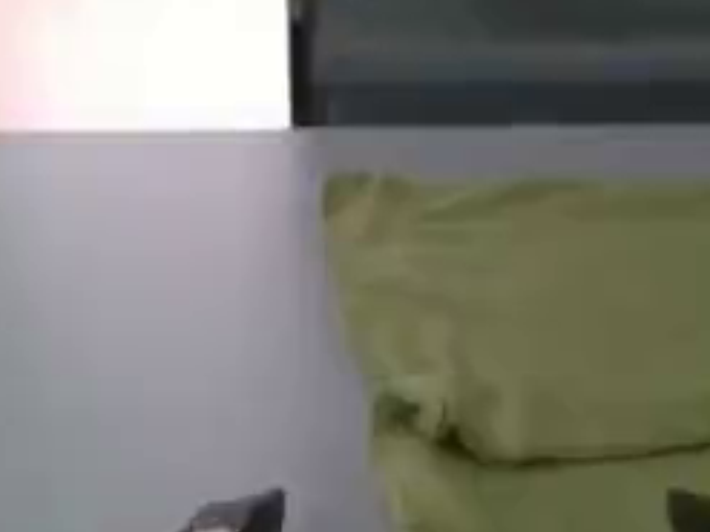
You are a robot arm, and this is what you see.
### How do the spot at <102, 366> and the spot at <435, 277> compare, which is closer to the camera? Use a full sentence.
For the spot at <102, 366> versus the spot at <435, 277>, closer to the camera is the spot at <102, 366>.

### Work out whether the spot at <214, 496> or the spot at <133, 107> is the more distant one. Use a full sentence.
Measured from the camera, the farther of the spot at <214, 496> and the spot at <133, 107> is the spot at <133, 107>.

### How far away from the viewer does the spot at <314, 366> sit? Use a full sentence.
The z-distance from the camera to the spot at <314, 366> is 307 millimetres.

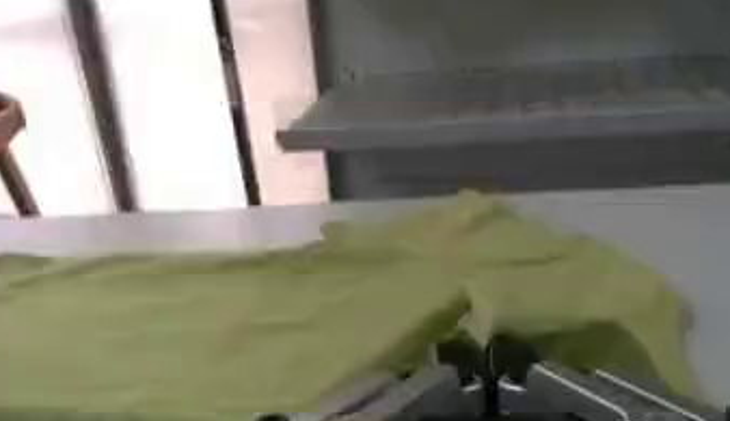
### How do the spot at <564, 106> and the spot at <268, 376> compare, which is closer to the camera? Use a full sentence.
For the spot at <564, 106> versus the spot at <268, 376>, closer to the camera is the spot at <268, 376>.

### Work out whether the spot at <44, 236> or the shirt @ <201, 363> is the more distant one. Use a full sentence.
Measured from the camera, the farther of the spot at <44, 236> and the shirt @ <201, 363> is the spot at <44, 236>.

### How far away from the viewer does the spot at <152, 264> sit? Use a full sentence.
The z-distance from the camera to the spot at <152, 264> is 580 millimetres.

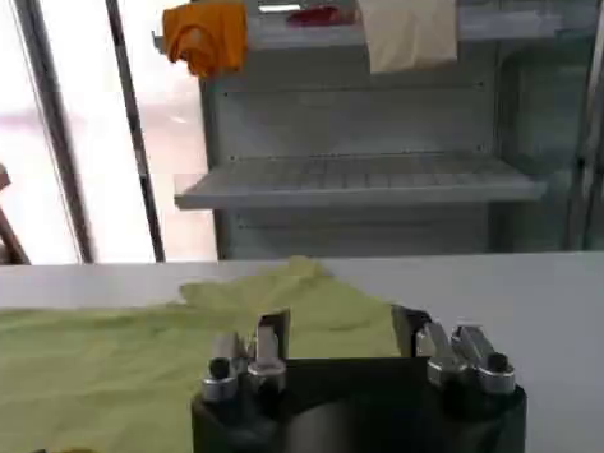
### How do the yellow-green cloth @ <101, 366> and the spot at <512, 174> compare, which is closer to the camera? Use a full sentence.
For the yellow-green cloth @ <101, 366> versus the spot at <512, 174>, closer to the camera is the yellow-green cloth @ <101, 366>.

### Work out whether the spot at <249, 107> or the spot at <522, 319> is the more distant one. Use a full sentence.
Measured from the camera, the farther of the spot at <249, 107> and the spot at <522, 319> is the spot at <249, 107>.

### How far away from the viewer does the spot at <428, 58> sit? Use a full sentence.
The z-distance from the camera to the spot at <428, 58> is 899 millimetres.

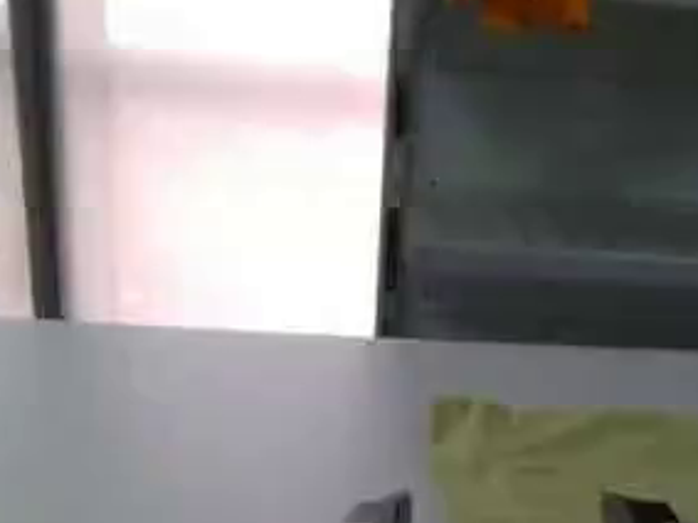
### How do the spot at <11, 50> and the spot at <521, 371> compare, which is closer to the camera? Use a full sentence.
For the spot at <11, 50> versus the spot at <521, 371>, closer to the camera is the spot at <521, 371>.

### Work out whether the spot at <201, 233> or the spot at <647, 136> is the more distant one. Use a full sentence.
Measured from the camera, the farther of the spot at <201, 233> and the spot at <647, 136> is the spot at <201, 233>.

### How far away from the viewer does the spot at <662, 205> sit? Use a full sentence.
The z-distance from the camera to the spot at <662, 205> is 1364 millimetres.

